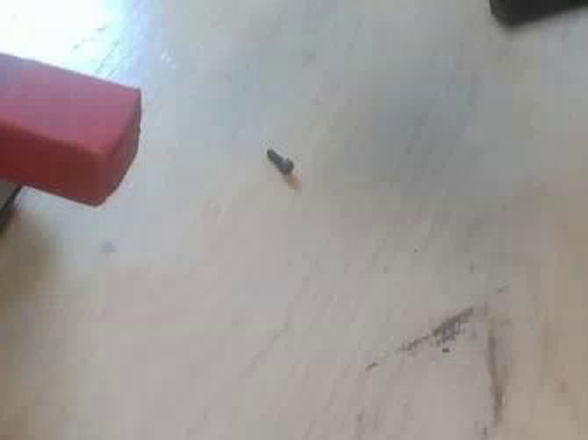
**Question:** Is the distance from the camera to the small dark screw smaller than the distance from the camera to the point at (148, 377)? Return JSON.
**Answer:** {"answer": false}

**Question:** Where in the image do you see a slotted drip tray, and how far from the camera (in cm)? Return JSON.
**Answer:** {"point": null, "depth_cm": null}

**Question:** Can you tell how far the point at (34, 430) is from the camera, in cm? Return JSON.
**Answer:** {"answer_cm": 32.7}

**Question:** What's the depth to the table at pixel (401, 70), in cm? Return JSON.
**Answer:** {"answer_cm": 46.3}

